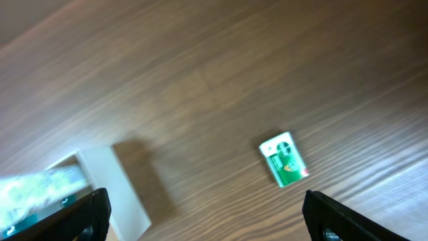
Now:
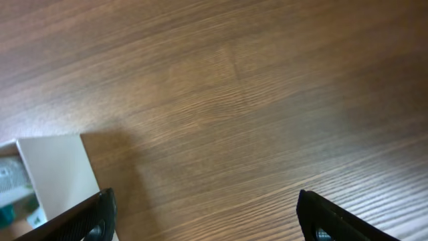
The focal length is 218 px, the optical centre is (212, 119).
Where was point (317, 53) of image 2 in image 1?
[264, 62]
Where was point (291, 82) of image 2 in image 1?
[248, 85]
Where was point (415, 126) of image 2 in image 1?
[347, 101]
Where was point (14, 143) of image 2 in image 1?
[74, 154]
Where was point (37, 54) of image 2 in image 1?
[77, 97]
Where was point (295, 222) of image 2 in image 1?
[268, 186]
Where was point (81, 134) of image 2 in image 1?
[112, 145]
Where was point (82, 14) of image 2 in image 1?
[101, 65]
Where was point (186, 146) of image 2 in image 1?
[181, 143]
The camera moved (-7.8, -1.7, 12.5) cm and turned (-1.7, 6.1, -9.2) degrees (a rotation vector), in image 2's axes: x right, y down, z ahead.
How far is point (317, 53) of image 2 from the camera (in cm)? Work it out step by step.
Match in image 1: (264, 62)
Lens distortion: small
With the camera's turn undone = (264, 62) rotated by (1.7, -6.1, 9.2) degrees = (249, 63)
Shift in x = 249 - 317 = -68 px
Pixels from centre = 249 - 212 = 37 px
Depth = (focal length * move right - pixels from centre * move ahead) / shift = (218 * (-7.8) - 37 * 12.5) / (-68) = (-1700.4 - 462.5) / (-68) = -2162.9 / (-68) = 31.8 cm
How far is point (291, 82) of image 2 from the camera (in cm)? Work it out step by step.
Match in image 1: (248, 85)
Lens distortion: small
With the camera's turn undone = (248, 85) rotated by (1.7, -6.1, 9.2) degrees = (230, 83)
Shift in x = 230 - 291 = -61 px
Pixels from centre = 230 - 212 = 18 px
Depth = (focal length * move right - pixels from centre * move ahead) / shift = (218 * (-7.8) - 18 * 12.5) / (-61) = (-1700.4 - 225) / (-61) = -1925.4 / (-61) = 31.6 cm
